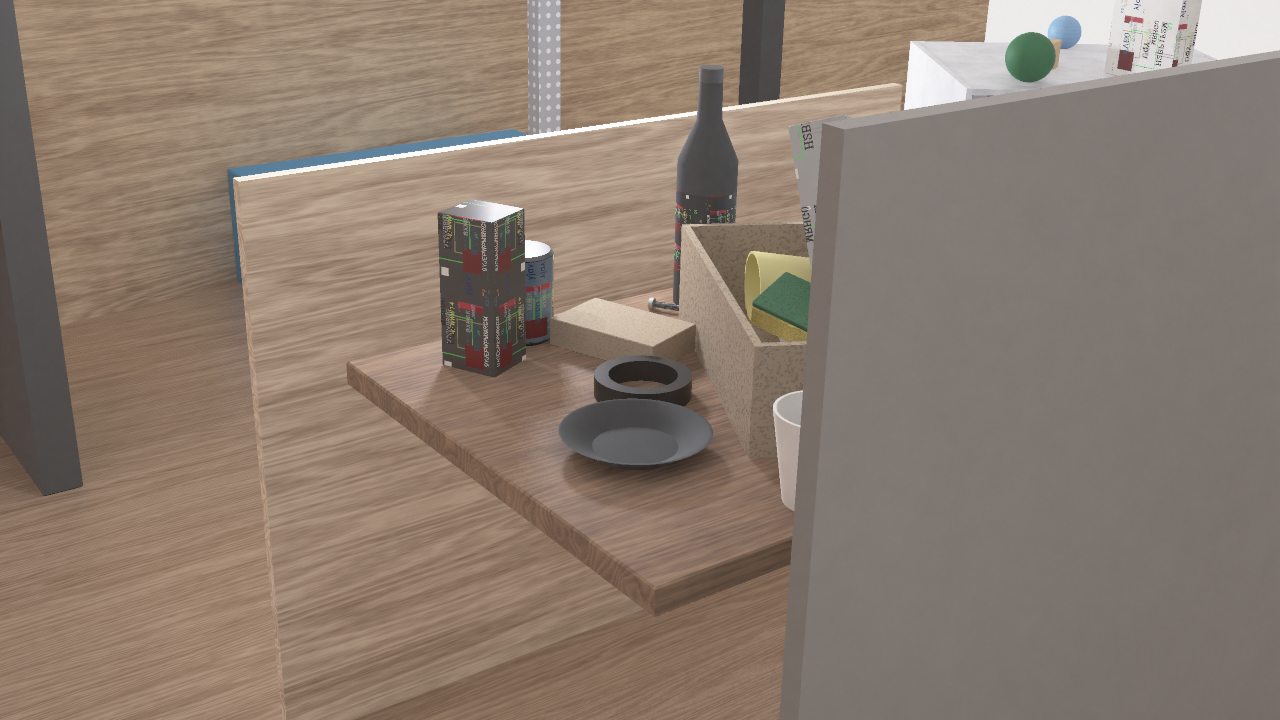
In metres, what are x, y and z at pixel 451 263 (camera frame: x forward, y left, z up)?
(1.557, 0.207, 0.106)

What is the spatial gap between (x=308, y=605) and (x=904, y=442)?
1236 mm

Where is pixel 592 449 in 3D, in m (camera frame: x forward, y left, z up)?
(1.410, 0.047, -0.089)

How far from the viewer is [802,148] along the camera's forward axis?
4.849ft

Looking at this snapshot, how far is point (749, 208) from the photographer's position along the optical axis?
2273 mm

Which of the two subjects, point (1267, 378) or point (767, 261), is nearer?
point (1267, 378)

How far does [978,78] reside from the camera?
165.7 centimetres

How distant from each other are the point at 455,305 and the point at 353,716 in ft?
2.765

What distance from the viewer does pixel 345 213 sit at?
1.848m

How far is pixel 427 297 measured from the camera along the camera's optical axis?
1.965 meters

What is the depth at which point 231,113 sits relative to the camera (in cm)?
376.0

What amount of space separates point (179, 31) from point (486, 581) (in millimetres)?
2046

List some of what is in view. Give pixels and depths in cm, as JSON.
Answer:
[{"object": "box", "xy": [482, 286], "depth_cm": 154.7}, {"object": "plate", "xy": [635, 433], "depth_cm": 144.8}]

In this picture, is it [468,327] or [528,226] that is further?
[528,226]

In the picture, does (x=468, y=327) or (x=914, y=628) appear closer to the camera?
(x=914, y=628)

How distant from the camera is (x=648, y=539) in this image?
4.121ft

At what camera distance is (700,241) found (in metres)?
1.732

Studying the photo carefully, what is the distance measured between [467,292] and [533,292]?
107mm
